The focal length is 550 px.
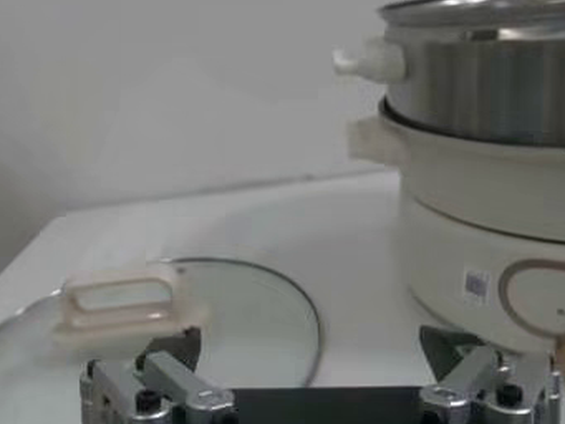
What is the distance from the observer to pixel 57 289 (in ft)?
1.74

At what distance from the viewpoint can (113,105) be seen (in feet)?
2.29

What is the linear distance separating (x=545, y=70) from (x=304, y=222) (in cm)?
35.8

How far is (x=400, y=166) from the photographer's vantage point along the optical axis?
0.39 meters

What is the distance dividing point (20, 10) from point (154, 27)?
16.4cm

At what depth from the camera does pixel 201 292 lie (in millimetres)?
483

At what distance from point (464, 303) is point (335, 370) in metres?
0.10

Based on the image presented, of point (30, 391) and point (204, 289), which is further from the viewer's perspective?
point (204, 289)

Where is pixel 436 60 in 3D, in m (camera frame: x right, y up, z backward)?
(0.092, 0.091, -0.324)

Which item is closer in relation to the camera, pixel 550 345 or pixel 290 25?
pixel 550 345

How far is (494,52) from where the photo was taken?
289 mm

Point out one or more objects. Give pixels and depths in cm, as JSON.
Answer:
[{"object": "cover", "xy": [247, 313], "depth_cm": 44.3}]

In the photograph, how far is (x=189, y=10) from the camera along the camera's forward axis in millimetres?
655

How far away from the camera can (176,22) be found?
0.66 meters

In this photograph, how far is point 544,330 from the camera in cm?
32.7

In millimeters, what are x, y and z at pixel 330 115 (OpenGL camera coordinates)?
(62, 124, -698)

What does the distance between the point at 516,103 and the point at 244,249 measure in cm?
33.3

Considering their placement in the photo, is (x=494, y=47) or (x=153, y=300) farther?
(x=153, y=300)
